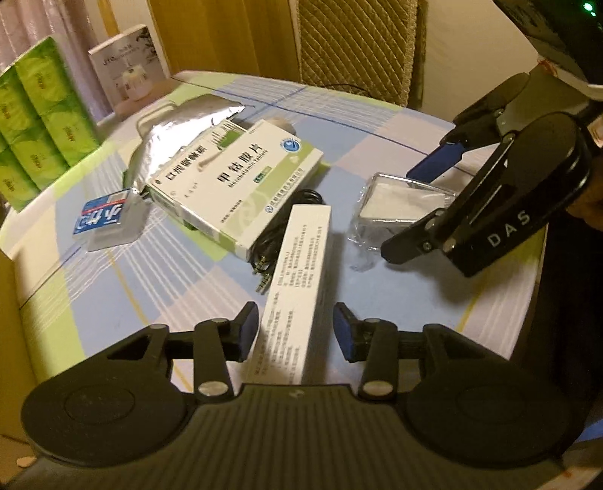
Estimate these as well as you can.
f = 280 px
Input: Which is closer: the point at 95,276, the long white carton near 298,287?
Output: Looks like the long white carton near 298,287.
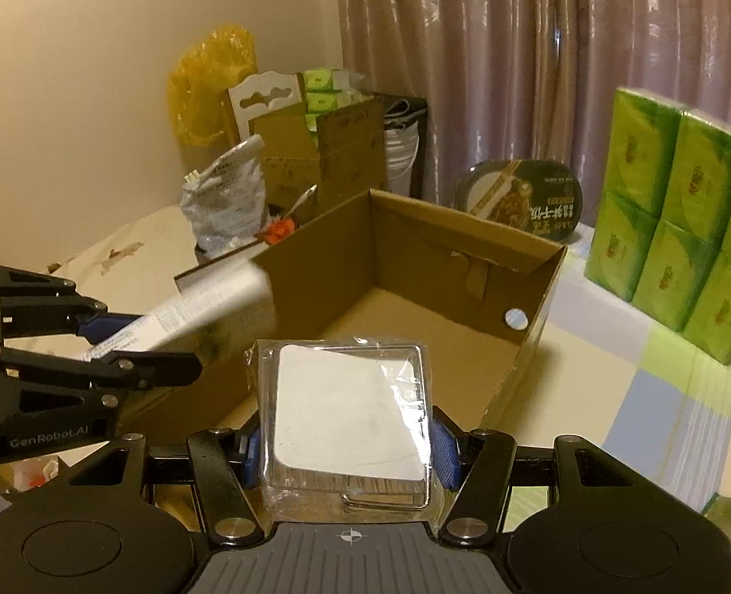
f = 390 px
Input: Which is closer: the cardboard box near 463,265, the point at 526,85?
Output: Looks like the cardboard box near 463,265.
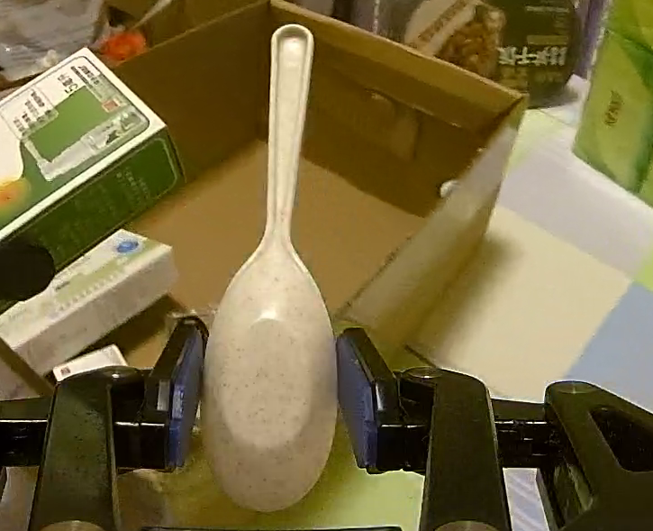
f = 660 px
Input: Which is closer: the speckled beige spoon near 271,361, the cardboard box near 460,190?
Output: Looks like the speckled beige spoon.
